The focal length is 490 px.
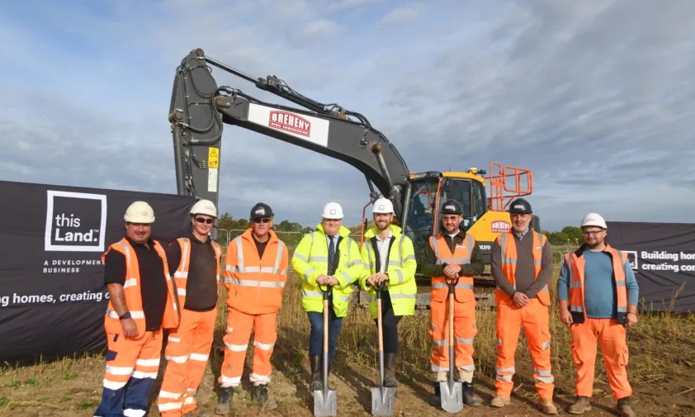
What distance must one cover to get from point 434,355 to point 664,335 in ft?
18.1

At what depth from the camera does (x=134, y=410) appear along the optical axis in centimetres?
405

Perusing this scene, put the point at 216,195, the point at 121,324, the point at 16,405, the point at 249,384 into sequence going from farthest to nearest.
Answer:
the point at 216,195, the point at 249,384, the point at 16,405, the point at 121,324

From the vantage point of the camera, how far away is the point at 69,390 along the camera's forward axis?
5113 millimetres

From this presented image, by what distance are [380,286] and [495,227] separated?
5.68 meters

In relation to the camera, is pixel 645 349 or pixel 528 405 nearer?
pixel 528 405

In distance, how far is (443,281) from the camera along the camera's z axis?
510 cm

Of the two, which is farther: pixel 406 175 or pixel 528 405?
pixel 406 175

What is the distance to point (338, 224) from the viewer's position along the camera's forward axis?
5139 mm

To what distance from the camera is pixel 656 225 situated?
1003cm

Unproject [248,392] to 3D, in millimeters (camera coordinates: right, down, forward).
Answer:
(-1073, 2001, 5332)

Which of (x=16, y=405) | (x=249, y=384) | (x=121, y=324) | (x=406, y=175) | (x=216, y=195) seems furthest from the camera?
(x=406, y=175)

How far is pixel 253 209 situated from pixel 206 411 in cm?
199

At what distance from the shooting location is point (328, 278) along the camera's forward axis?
190 inches

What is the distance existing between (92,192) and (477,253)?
4533mm

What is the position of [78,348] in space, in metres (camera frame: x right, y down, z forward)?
(-3.17, 1.64, 5.74)

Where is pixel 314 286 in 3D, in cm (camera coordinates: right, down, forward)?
(-34, 80, 499)

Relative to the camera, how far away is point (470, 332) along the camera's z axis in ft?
16.7

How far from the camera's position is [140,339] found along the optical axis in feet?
12.9

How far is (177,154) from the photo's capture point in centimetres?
711

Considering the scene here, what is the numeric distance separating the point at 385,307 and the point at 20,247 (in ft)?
13.2

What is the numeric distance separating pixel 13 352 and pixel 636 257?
10.5 metres

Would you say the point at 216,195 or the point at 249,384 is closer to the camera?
the point at 249,384
